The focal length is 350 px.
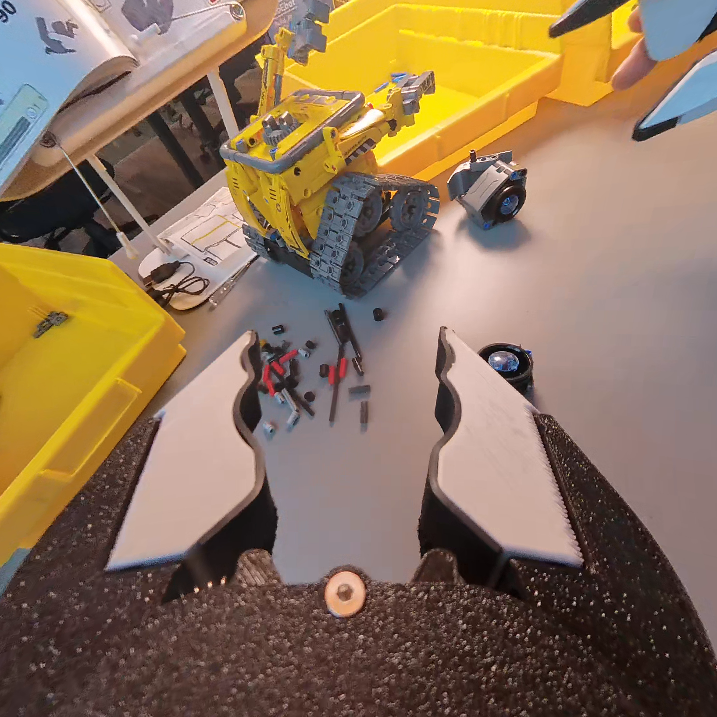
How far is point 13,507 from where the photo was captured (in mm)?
226

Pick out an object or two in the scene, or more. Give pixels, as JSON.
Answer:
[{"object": "blue lens", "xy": [504, 364]}]

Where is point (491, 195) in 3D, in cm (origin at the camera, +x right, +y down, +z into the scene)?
(10.5, -12.9, 28.7)

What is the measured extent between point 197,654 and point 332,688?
18 mm

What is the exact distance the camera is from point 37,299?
437 mm

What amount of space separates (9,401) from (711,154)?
691 mm

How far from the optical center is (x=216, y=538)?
62mm

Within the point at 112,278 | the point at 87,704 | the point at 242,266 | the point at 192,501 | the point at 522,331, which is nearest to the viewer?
the point at 87,704

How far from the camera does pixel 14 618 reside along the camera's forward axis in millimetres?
50

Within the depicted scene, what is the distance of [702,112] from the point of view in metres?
0.150

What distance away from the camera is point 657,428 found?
0.189 metres

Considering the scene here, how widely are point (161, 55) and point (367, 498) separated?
369 mm

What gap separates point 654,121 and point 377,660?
0.214 metres

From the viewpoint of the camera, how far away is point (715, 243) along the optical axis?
0.790ft

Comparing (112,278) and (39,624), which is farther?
(112,278)

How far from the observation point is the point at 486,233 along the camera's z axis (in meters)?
0.311

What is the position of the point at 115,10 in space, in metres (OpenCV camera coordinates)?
(-0.186, -0.264, 0.277)

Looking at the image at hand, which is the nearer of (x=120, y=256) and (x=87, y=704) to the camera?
(x=87, y=704)
